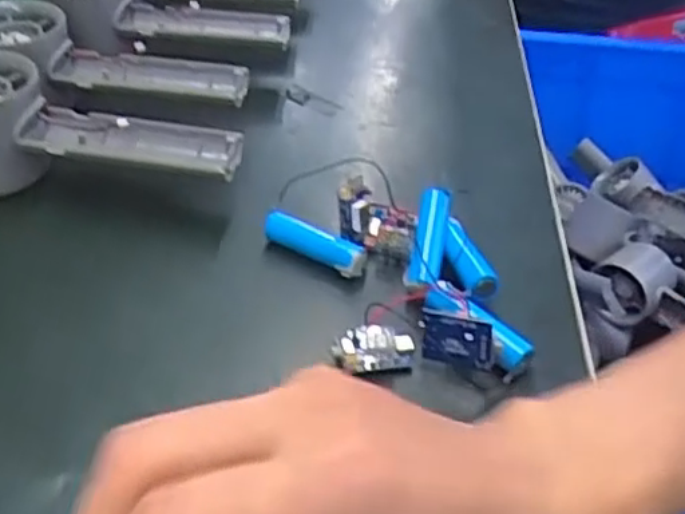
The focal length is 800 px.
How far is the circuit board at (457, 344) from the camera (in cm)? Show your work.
Edges: (422, 333), (493, 347)
True span: about 2.9 cm
Span in pixels = sqrt((493 - 422)^2 + (347 - 333)^2) = 72 px
Depth = focal length * true span / span in pixels = 800 * 2.9 / 72 = 32.2 cm
